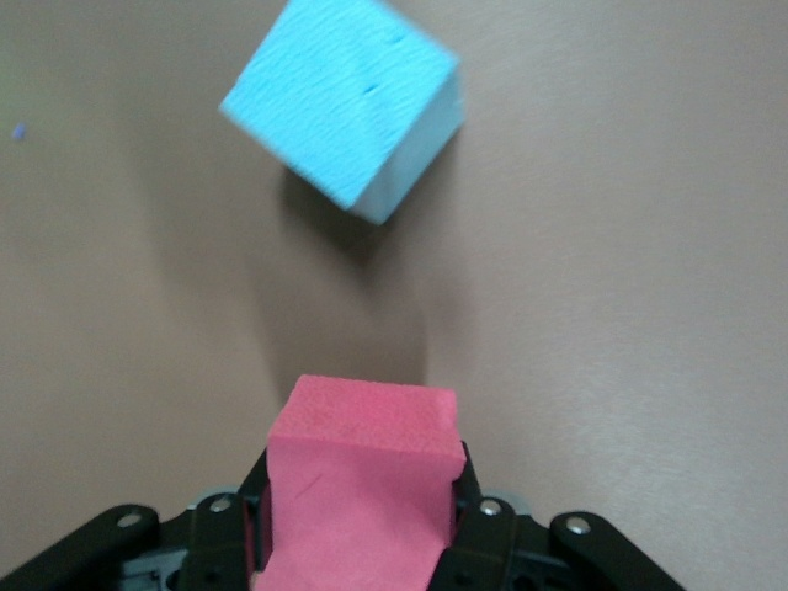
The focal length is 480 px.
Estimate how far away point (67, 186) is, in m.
0.243
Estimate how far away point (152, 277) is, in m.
0.240
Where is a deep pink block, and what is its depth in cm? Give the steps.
Location: (365, 454)
Edges: (271, 482), (451, 496)
Size in the image = sqrt((451 - 271)**2 + (496 - 482)**2) = 181 px
Real size ~ 5.0 cm
Distance = focal length * real size / size in the image = 480 * 5.0 / 181 = 13.3 cm
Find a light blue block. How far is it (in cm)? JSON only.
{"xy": [349, 92], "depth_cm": 15.6}
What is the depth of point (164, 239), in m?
0.237
